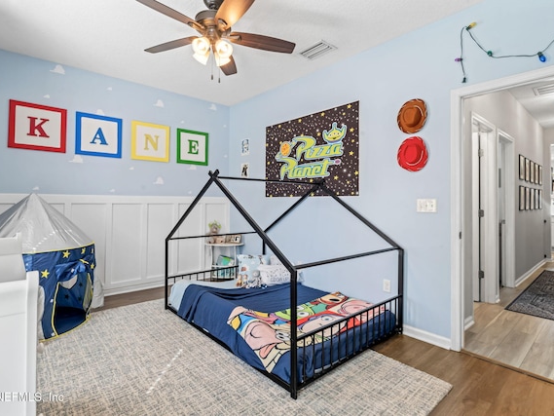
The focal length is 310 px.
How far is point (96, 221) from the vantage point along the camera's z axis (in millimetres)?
3454

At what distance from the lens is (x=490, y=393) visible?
184cm

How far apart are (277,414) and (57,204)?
3.03 metres

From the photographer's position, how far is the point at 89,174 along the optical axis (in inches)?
135

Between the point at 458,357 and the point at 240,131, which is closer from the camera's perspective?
the point at 458,357

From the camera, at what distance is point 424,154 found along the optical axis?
8.24 feet

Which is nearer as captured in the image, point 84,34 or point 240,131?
point 84,34

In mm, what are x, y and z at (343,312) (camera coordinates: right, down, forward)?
(554, 875, 2598)

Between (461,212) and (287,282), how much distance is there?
1835 millimetres

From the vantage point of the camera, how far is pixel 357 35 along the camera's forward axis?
2659 millimetres

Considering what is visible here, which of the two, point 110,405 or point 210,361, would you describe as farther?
point 210,361

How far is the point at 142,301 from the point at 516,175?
15.9ft

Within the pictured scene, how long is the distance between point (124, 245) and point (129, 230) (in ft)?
0.65

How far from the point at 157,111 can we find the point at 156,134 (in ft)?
1.00

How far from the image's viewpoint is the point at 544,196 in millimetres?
5526

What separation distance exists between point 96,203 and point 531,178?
19.7 ft

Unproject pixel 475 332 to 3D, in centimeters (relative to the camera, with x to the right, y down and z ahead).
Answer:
(170, 107, 269)

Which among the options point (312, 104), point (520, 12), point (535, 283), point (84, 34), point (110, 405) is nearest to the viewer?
point (110, 405)

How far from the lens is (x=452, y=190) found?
2.36 meters

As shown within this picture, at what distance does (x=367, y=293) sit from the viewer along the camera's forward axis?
2.92 metres

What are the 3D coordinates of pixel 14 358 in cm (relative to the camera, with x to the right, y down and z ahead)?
(-58, 33, 66)

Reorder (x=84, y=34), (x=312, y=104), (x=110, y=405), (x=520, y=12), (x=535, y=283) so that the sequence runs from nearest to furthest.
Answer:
(x=110, y=405), (x=520, y=12), (x=84, y=34), (x=312, y=104), (x=535, y=283)

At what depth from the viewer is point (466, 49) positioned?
2.30 m
